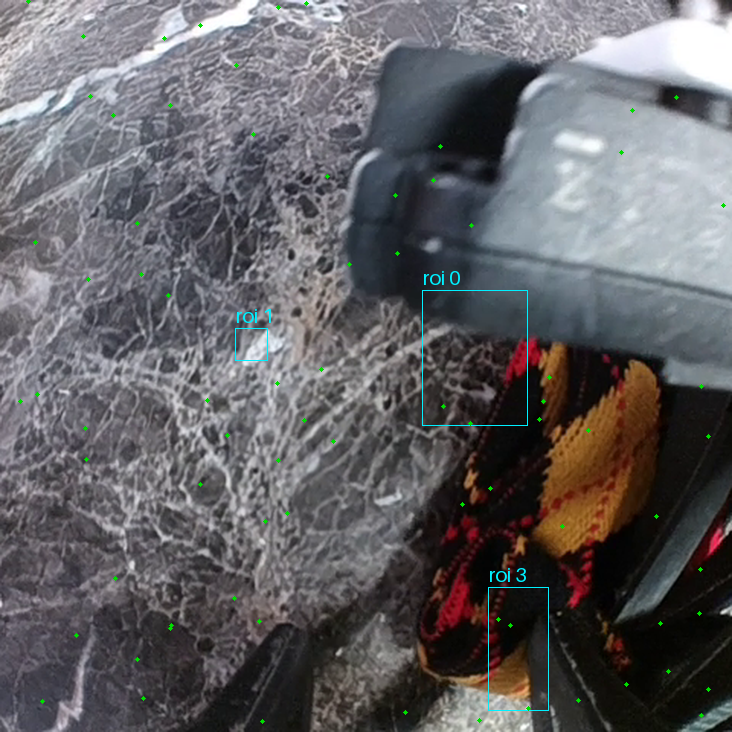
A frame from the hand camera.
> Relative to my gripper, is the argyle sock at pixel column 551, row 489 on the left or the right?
Right.
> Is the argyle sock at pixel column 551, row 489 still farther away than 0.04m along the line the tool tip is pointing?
No.
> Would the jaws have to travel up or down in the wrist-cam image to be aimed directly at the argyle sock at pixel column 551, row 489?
Up.
